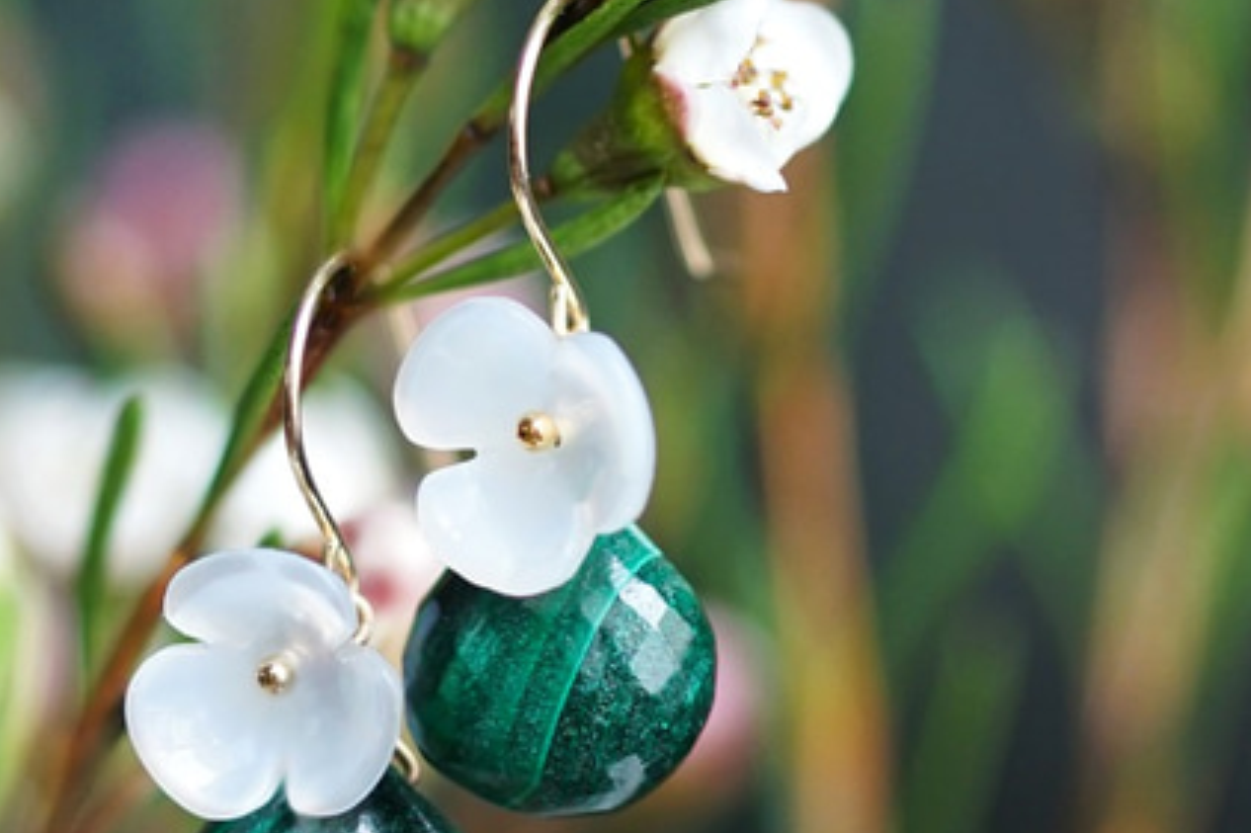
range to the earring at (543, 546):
5 inches.
